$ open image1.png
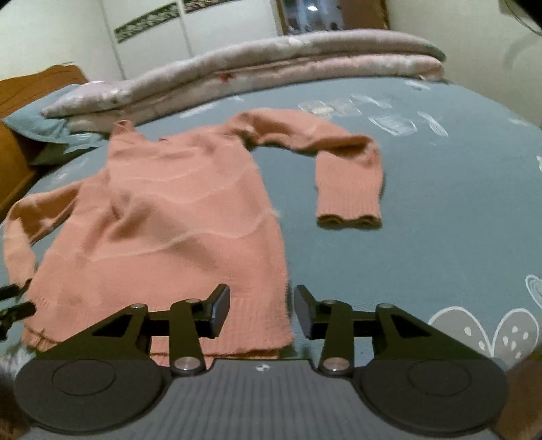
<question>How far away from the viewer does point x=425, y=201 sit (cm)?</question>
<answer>About 25.4 cm.</answer>
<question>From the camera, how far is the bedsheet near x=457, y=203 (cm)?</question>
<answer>About 23.8 cm.</answer>
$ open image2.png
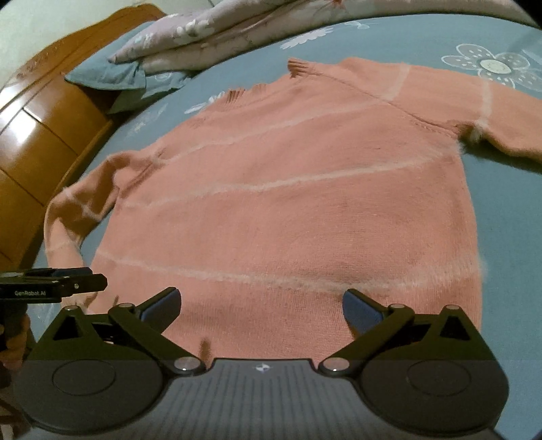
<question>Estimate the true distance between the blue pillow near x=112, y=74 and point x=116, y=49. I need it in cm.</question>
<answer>About 20.3 cm.</answer>
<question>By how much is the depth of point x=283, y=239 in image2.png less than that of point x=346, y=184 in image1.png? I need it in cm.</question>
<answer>10.4 cm.</answer>
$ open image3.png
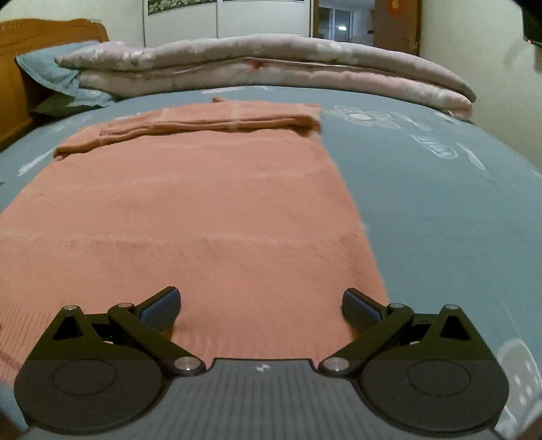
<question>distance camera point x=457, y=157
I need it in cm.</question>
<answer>About 35.9 cm.</answer>
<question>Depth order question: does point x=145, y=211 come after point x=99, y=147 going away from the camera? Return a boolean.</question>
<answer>False</answer>
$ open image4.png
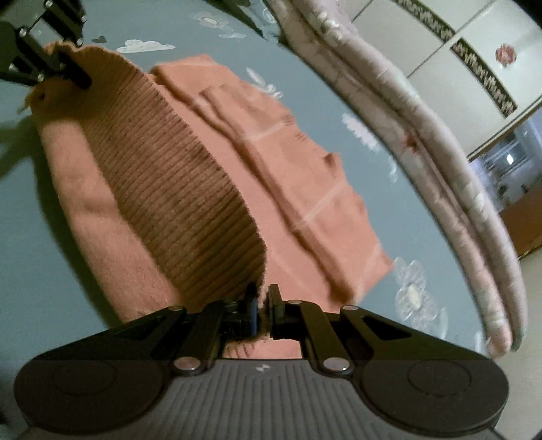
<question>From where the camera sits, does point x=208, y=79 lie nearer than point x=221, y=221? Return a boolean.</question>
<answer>False</answer>
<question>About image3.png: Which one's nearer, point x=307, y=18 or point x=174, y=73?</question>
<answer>Point x=174, y=73.</answer>
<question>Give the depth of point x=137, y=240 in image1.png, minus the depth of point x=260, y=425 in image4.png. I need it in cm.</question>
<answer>26.0 cm.</answer>
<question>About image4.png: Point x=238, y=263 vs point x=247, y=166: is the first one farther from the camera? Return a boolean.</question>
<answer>False</answer>
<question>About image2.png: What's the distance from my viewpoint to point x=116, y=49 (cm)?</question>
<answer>About 75.7 cm.</answer>
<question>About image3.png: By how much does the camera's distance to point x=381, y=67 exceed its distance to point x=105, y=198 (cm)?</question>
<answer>About 45.0 cm.</answer>
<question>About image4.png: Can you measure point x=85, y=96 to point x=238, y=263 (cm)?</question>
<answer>About 20.0 cm.</answer>
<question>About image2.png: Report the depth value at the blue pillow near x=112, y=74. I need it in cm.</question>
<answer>About 72.7 cm.</answer>
